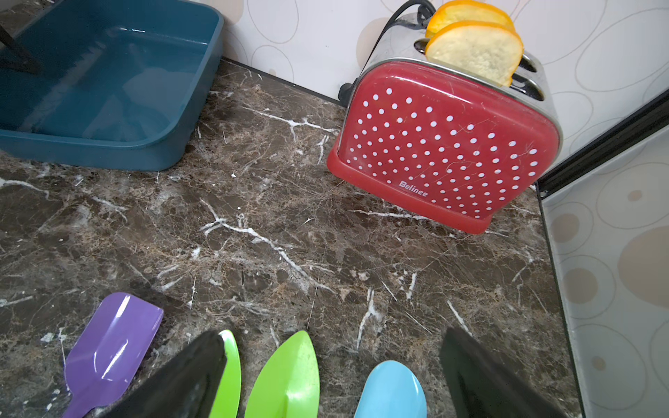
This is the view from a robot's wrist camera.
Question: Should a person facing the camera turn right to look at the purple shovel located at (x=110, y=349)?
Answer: Yes.

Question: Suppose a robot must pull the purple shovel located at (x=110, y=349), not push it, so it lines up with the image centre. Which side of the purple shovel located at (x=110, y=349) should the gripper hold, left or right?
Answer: Right.

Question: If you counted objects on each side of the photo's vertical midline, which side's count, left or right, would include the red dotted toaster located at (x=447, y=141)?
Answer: Right.

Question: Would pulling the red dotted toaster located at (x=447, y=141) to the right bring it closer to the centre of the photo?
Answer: No.

